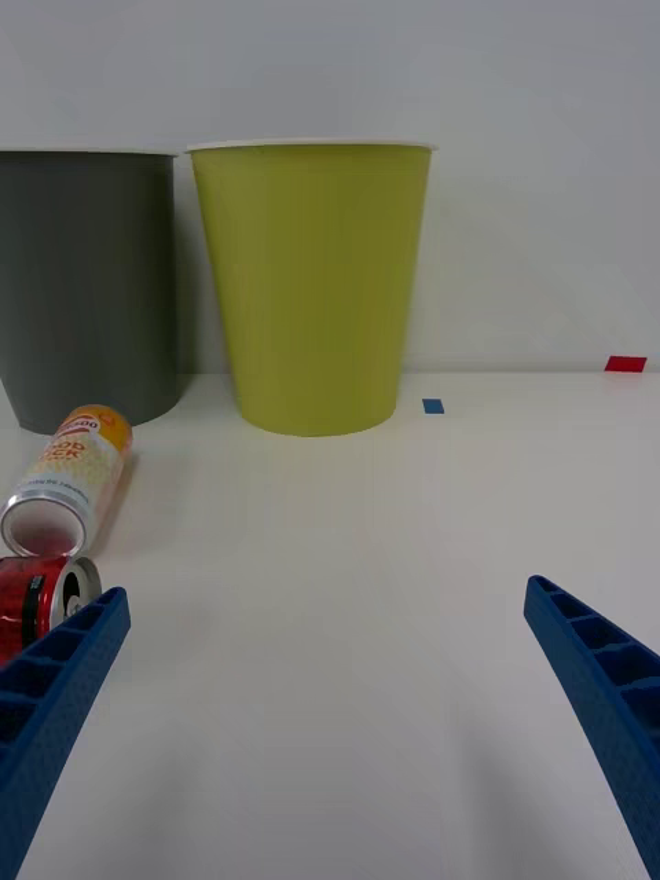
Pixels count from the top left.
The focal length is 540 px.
<question>Keeping the light green bin near (315, 272) where it is, which way must the gray bin near (88, 267) be moved to reach it, right or left? Return JSON.</question>
<answer>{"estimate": "right"}</answer>
<question>is the light green bin near (315, 272) too wide for a gripper opening of 8.7 in? Return JSON.</question>
<answer>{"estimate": false}</answer>
